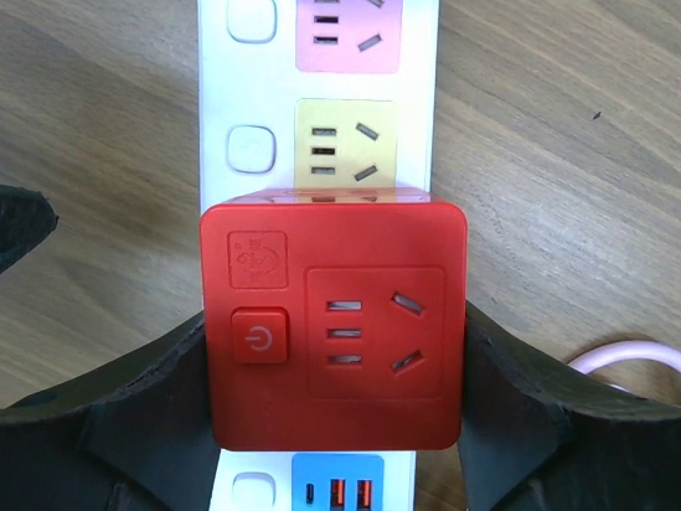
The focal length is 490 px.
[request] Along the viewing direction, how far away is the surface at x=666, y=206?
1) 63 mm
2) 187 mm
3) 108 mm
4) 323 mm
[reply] 2
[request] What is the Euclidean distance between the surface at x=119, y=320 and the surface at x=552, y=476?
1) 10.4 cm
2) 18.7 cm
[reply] 2
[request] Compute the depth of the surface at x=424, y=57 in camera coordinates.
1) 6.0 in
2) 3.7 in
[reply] 1
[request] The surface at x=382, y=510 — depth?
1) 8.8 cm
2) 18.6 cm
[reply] 2
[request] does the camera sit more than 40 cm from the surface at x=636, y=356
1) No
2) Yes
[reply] 1
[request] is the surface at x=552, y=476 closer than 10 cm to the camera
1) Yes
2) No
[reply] 1
